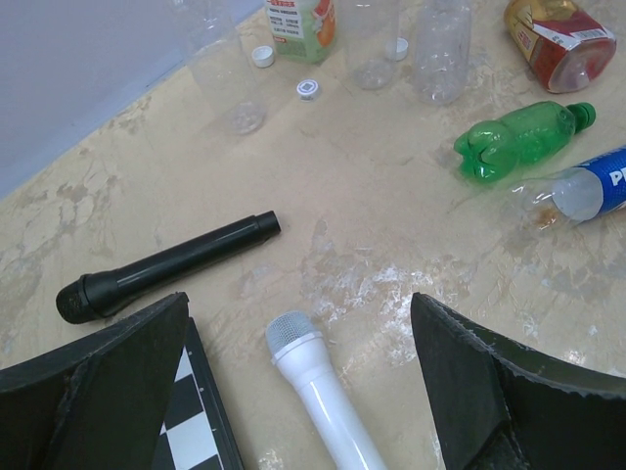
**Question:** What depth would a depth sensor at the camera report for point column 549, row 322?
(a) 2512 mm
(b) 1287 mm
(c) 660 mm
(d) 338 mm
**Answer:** (d)

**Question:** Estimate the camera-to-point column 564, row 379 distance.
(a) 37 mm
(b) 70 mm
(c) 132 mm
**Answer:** (b)

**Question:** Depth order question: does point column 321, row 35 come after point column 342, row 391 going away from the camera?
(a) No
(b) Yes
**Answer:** (b)

